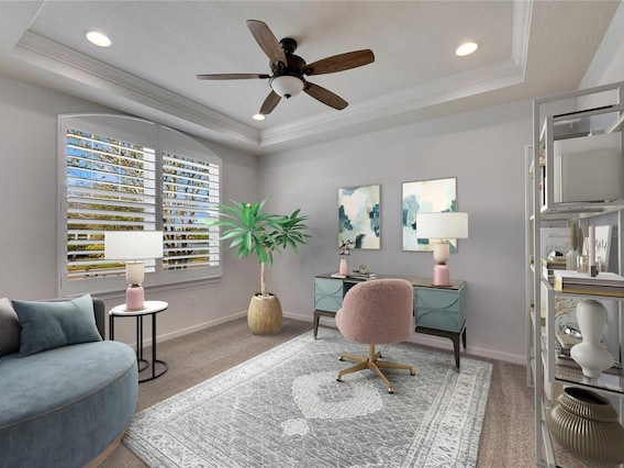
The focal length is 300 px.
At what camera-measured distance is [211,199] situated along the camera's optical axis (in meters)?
4.08

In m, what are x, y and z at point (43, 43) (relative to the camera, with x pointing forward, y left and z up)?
(2.23, 2.05, 1.45)

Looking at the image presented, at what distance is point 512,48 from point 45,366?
3.84m

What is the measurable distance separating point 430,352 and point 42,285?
371 centimetres

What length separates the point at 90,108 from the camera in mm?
2911

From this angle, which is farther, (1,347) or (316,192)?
(316,192)

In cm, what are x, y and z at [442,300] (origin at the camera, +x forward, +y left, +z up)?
(280, -117, -60)

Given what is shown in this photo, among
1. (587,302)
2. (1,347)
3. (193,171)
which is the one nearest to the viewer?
(587,302)

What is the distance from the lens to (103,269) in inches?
116

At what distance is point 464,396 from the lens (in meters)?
2.31

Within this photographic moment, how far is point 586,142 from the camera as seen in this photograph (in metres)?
1.41

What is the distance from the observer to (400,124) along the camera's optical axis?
11.7 ft

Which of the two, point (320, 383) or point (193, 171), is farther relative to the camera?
point (193, 171)

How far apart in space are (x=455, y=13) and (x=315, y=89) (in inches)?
40.9

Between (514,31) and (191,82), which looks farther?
(191,82)

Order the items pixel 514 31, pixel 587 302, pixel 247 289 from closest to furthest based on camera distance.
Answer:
pixel 587 302 → pixel 514 31 → pixel 247 289

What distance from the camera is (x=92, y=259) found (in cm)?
286

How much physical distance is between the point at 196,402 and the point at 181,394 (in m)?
0.18

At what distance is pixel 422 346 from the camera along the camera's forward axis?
3.35 metres

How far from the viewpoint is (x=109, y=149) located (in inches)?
118

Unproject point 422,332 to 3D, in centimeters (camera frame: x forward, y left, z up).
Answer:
(286, -101, -91)

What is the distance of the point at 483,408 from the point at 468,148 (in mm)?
2384

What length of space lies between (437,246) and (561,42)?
172 cm
